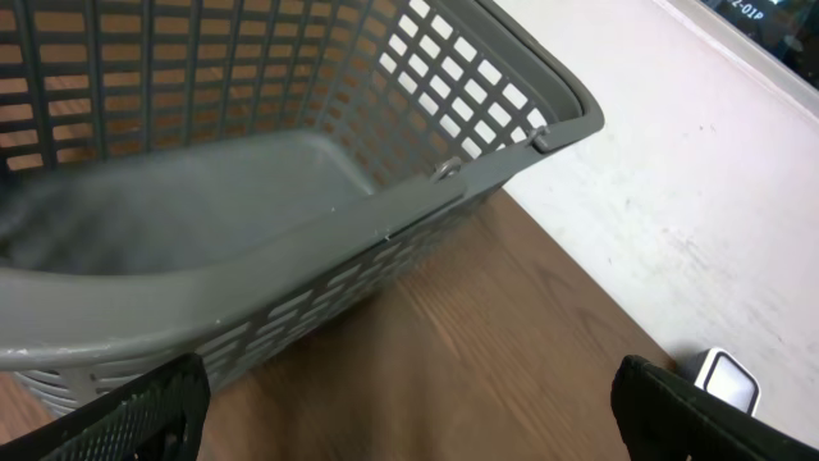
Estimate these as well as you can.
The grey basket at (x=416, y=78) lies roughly 16 in from the fingertips.
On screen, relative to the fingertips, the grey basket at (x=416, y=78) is higher.
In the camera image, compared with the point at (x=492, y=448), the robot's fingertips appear higher.
